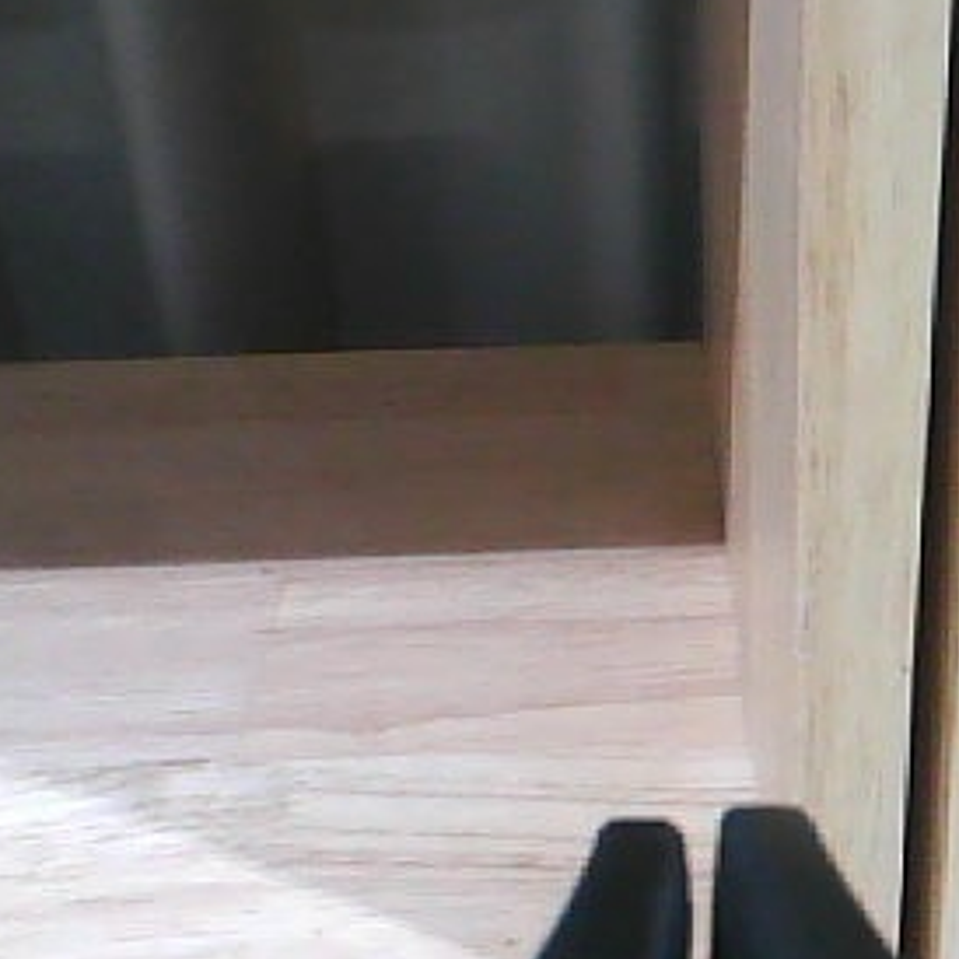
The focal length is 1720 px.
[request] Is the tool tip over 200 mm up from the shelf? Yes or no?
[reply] no
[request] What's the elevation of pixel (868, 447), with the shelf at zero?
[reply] It's 122 mm up.
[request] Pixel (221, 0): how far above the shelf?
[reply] It's 84 mm up.
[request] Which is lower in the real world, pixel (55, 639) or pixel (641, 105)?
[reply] Pixel (55, 639) is lower.
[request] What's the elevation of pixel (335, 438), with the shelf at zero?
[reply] Its height is 0 mm.
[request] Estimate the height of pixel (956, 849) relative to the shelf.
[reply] Its height is 46 mm.
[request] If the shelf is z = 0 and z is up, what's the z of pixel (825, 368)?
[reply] It's 134 mm up.
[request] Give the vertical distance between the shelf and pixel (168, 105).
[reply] It's 49 mm up.
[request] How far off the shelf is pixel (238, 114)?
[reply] It's 45 mm up.
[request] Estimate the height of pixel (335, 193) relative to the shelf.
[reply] It's 15 mm up.
